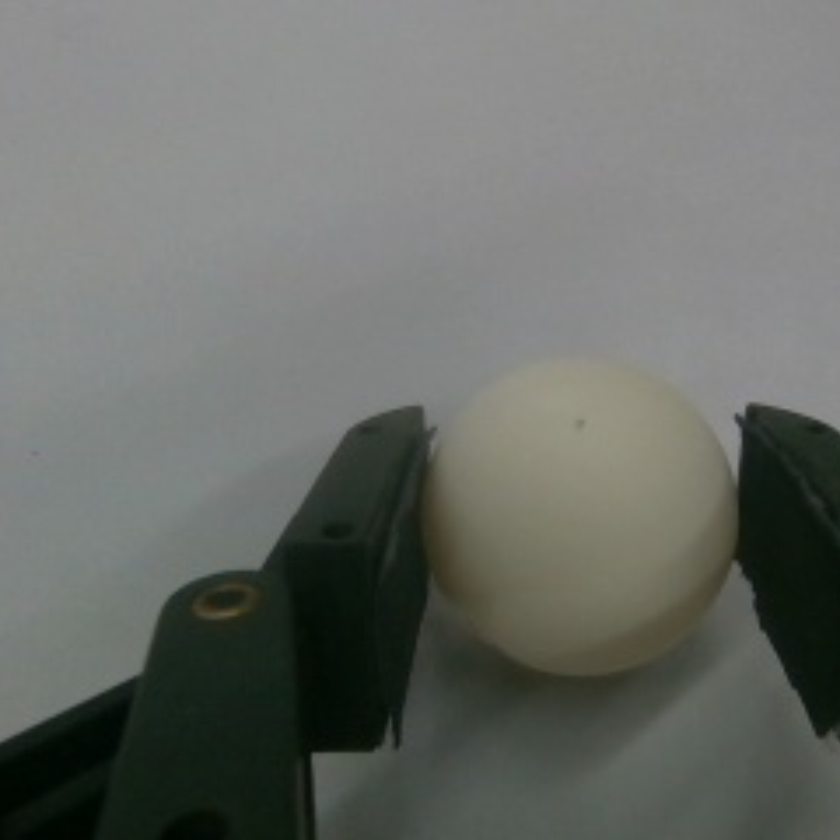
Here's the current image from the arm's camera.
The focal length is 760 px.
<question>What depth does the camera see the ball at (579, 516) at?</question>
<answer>Estimated at 67mm.</answer>
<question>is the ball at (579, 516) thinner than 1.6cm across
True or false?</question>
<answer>False.</answer>
